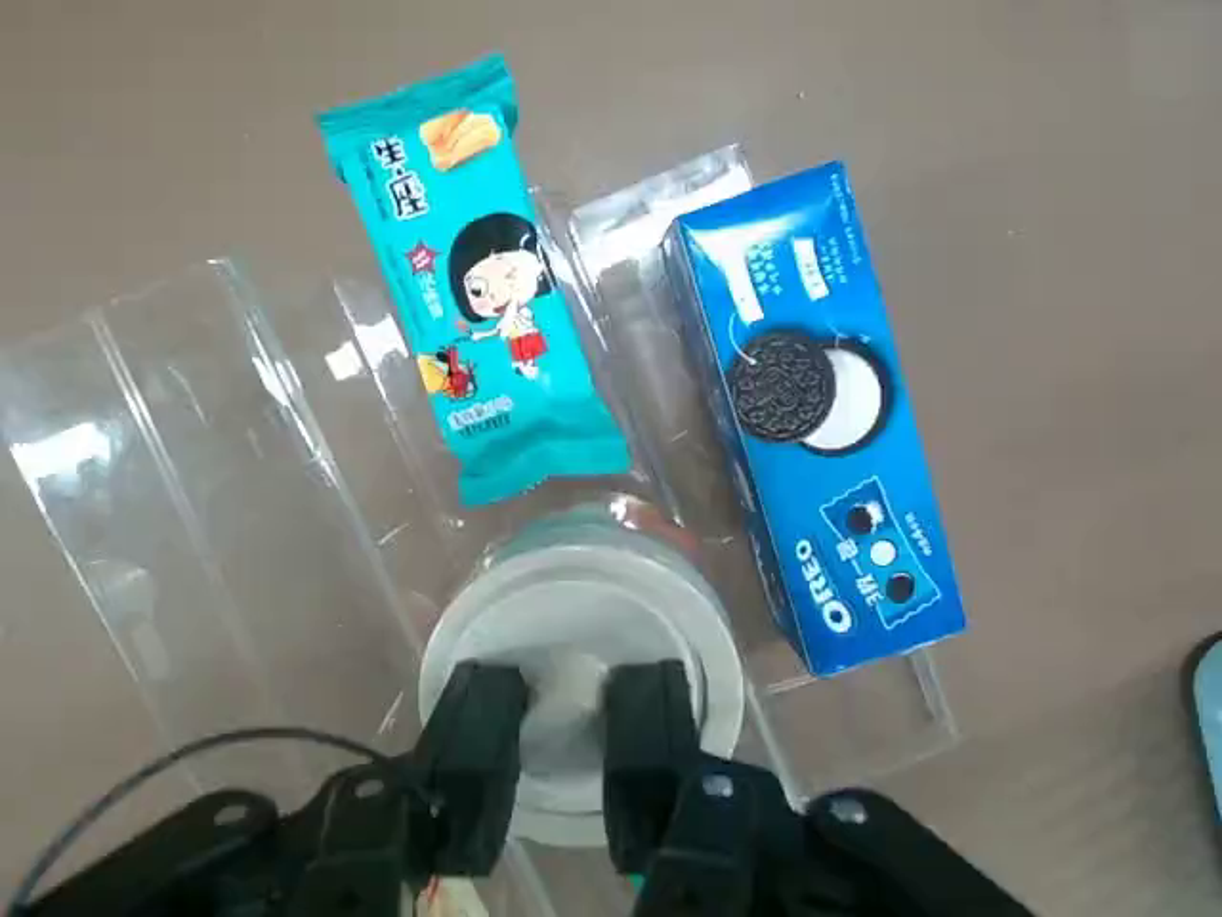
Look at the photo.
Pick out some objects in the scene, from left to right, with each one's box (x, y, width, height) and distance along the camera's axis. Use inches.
clear plastic tray: [0, 149, 955, 766], 13.4 in
teal snack packet: [317, 55, 313, 449], 8.2 in
blue Oreo box: [664, 162, 300, 512], 10.1 in

